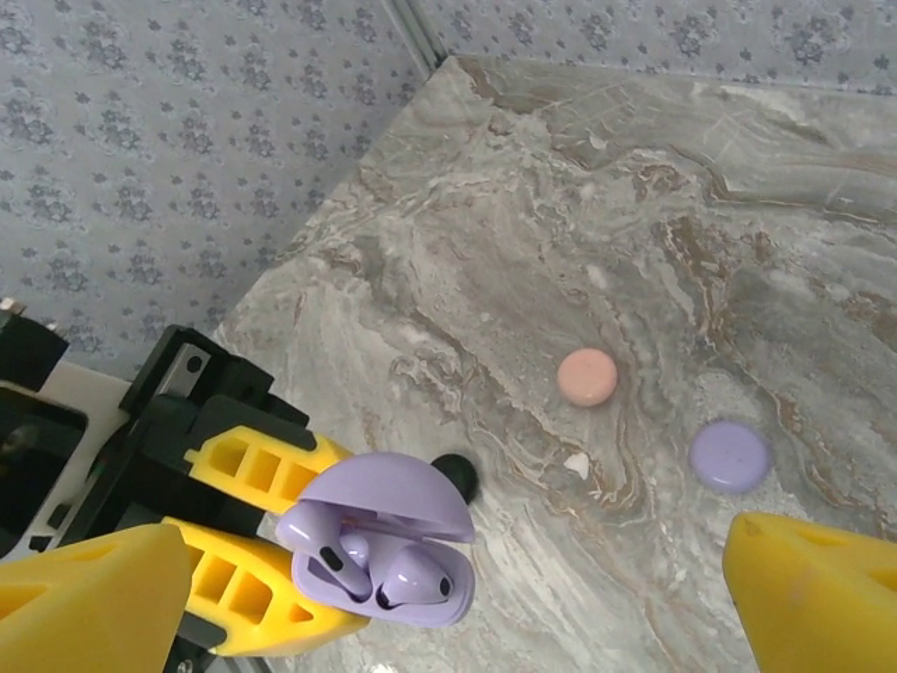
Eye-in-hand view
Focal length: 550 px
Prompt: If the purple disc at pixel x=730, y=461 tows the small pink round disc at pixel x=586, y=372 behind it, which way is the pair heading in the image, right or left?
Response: Right.

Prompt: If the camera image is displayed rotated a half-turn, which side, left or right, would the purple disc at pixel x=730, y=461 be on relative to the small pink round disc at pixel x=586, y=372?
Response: Left.

